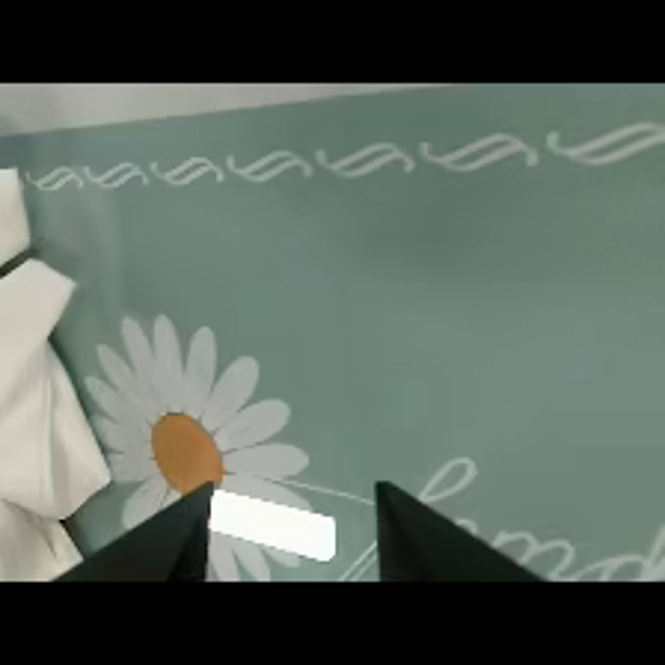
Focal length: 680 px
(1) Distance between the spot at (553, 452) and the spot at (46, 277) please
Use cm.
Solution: 22.3 cm
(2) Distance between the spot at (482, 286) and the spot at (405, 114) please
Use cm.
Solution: 5.4 cm
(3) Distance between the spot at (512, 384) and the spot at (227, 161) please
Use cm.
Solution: 12.1 cm
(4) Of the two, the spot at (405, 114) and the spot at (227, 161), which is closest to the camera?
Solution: The spot at (405, 114)
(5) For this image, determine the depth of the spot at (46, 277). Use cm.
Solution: 30.4 cm
